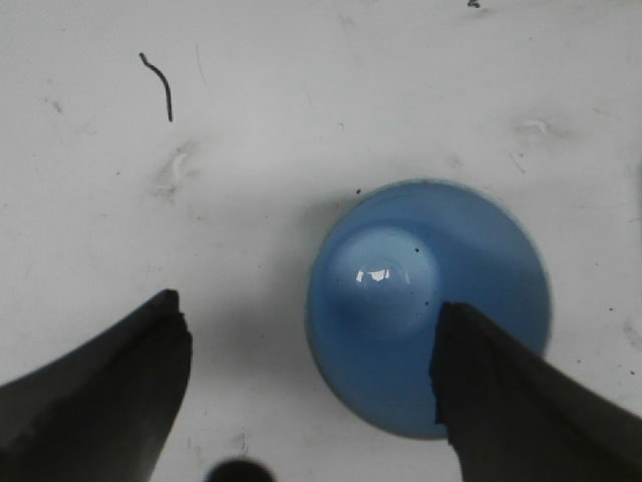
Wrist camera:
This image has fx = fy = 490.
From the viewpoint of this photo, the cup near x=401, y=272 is 22.9 centimetres away.
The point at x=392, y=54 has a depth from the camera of 23.9 centimetres.
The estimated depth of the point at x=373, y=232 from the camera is 22.8 centimetres.
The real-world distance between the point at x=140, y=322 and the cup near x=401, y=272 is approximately 15.1 centimetres.
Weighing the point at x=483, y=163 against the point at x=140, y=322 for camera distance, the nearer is the point at x=140, y=322.
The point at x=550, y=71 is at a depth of 24.2 centimetres.
